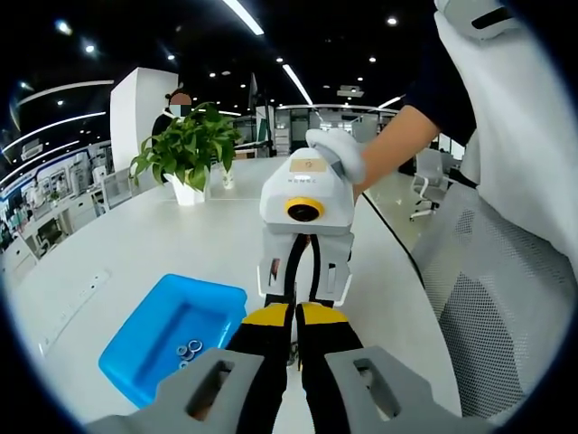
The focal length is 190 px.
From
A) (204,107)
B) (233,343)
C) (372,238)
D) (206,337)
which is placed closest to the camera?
(233,343)

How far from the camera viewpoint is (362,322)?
0.641ft

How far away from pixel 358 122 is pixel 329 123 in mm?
870

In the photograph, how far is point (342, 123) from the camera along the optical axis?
4909 millimetres

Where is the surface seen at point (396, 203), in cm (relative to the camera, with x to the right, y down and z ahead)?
(158.8, -21.2, 258.7)

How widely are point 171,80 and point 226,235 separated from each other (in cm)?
382.7

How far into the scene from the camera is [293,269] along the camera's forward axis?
17.1 centimetres

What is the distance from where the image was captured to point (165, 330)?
0.17 m

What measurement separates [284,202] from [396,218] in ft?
7.89

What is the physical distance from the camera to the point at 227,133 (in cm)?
54.6

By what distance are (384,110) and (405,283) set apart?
6.09 metres

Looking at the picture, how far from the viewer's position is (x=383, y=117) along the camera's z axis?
4.69 meters

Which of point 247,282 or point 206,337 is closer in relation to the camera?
point 206,337

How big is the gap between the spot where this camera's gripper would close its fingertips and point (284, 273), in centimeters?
5.2

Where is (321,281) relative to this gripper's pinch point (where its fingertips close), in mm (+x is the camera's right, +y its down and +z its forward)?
(22, -4, 40)

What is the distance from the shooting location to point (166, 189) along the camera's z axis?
872 mm

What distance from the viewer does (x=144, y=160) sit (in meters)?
0.45

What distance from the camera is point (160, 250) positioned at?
346 millimetres

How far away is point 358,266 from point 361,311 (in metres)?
0.10

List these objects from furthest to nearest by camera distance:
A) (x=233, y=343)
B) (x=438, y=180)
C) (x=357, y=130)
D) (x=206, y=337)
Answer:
(x=357, y=130), (x=438, y=180), (x=206, y=337), (x=233, y=343)

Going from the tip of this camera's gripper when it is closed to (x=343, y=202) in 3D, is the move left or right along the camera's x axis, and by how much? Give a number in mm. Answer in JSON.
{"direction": "right", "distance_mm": 34}

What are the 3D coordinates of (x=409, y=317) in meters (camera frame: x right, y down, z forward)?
(0.150, 0.128, 0.186)

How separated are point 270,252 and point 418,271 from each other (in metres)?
0.26

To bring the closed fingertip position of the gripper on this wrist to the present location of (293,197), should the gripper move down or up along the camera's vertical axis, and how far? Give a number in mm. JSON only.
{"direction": "up", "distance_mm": 72}

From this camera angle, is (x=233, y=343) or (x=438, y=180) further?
(x=438, y=180)

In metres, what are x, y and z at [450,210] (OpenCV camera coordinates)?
(0.258, -0.012, 0.233)
